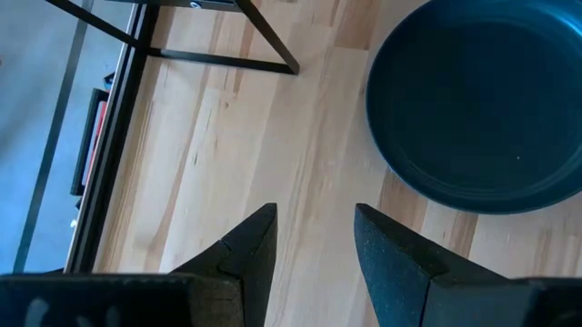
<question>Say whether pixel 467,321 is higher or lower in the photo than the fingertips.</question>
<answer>lower</answer>
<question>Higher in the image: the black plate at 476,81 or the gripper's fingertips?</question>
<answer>the black plate at 476,81</answer>
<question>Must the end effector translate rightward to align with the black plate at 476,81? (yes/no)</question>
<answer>yes</answer>
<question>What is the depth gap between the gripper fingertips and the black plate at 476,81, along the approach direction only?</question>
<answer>~184 mm</answer>
